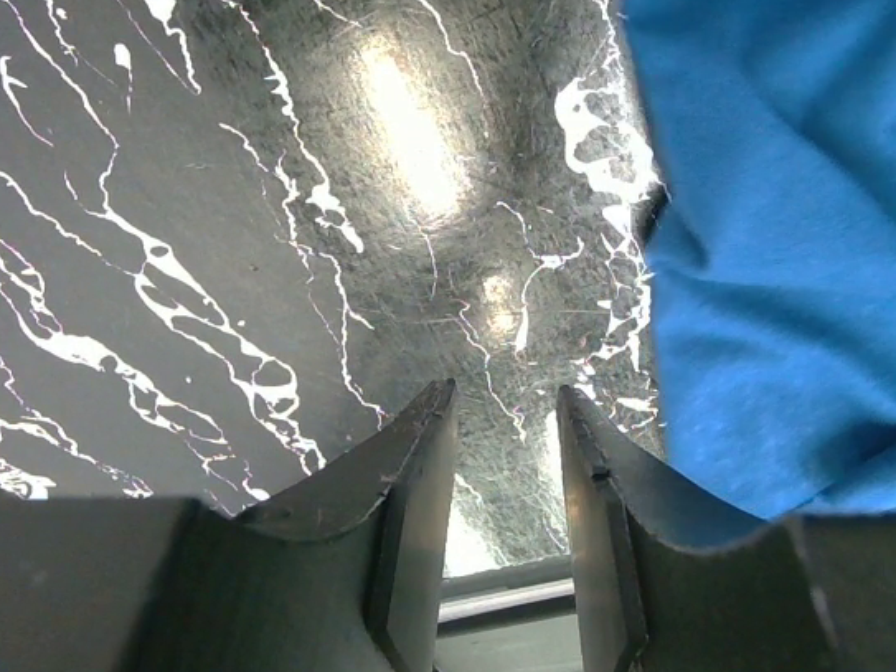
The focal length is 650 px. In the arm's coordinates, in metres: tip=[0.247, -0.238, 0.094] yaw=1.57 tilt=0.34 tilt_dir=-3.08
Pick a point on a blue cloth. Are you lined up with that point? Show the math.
Blue cloth: pixel (840, 65)
Spot straight below the gripper: (516, 252)
Offset right in the picture ≈ 0.092 m
Offset up in the picture ≈ 0.064 m
Picture right, in the arm's axes = (cos(yaw), sin(yaw)) = (cos(1.57), sin(1.57)) = (0.001, 1.000)
Picture up, in the arm's axes = (-sin(yaw), cos(yaw)) = (-1.000, 0.001)
Move = offset right * picture right + offset up * picture up = 0.092 * (0.001, 1.000) + 0.064 * (-1.000, 0.001) = (-0.064, 0.092) m
Goal = tip + move = (0.247, -0.238) + (-0.064, 0.092) = (0.183, -0.146) m
Distance to move = sqrt((-0.064)^2 + 0.092^2) = 0.112 m
Lined up (within 0.02 m)? 0.112 >= 0.02, so no
